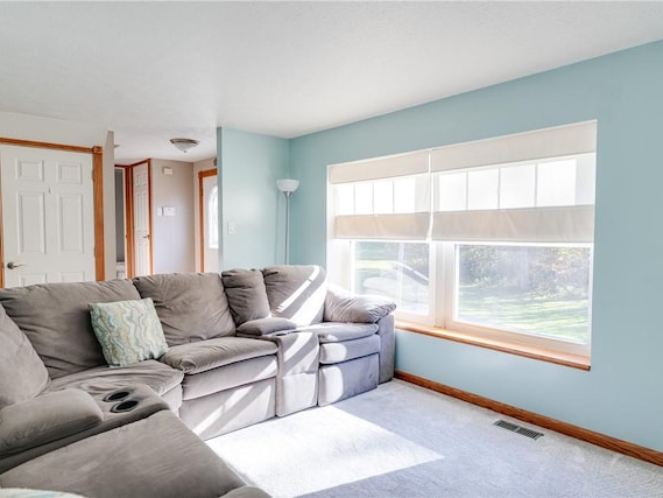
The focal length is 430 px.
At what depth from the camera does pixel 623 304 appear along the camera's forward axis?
2457mm

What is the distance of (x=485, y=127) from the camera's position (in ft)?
10.3

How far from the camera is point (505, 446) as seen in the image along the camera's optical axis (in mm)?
2536

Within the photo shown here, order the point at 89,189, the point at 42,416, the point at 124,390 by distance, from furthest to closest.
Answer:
the point at 89,189 → the point at 124,390 → the point at 42,416

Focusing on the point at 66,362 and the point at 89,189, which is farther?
the point at 89,189

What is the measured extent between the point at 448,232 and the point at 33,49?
299cm

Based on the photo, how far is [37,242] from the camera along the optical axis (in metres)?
4.22

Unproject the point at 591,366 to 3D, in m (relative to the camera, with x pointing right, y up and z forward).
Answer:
(1.60, -0.72, 2.59)

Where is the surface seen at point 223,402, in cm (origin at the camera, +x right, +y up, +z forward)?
(-68, -97, 270)

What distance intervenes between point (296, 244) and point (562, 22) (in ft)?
11.1

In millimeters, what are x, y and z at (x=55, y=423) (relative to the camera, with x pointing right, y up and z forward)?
(-1031, -653, 1616)

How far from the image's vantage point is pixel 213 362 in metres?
2.63

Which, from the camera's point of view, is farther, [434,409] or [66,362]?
[434,409]

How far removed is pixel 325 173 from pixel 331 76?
1658 millimetres

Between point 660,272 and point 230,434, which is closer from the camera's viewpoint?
point 660,272

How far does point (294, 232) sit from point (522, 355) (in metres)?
2.84

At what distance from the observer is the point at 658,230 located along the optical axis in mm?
2320

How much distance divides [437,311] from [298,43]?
2.37 m

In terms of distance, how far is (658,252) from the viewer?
232cm

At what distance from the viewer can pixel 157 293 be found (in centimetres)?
304

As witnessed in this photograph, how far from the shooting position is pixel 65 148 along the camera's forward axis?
433 centimetres

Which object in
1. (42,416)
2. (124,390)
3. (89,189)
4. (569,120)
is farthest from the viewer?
(89,189)

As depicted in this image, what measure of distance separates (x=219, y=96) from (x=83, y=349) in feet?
6.70
